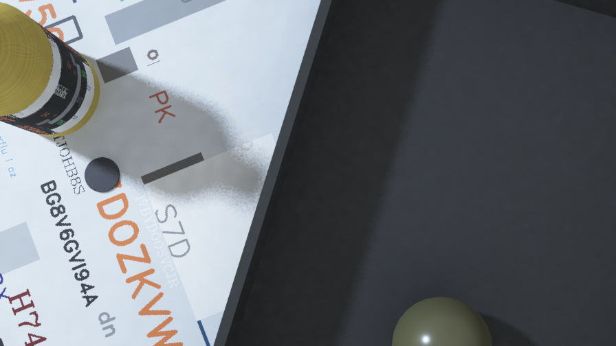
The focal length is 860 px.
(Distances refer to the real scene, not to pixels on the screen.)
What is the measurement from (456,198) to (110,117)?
26.1cm

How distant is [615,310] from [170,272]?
320mm

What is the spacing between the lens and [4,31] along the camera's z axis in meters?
0.498

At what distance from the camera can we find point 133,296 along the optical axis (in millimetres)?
629

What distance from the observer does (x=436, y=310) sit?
1.851 feet

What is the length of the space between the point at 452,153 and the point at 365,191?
0.068 meters

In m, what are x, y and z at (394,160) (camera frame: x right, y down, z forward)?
(0.063, -0.009, 0.627)

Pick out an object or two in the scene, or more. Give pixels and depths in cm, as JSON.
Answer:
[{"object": "coin", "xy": [102, 174], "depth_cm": 63.4}]

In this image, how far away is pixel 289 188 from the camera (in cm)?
62.8

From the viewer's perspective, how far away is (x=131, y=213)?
0.633 metres

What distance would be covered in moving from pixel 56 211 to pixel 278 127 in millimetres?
175

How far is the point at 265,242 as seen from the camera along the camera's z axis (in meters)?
0.618

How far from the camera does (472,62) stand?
2.068 feet

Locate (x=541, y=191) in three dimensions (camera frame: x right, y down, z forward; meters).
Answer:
(0.168, 0.013, 0.621)

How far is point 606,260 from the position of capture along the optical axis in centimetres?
61.6
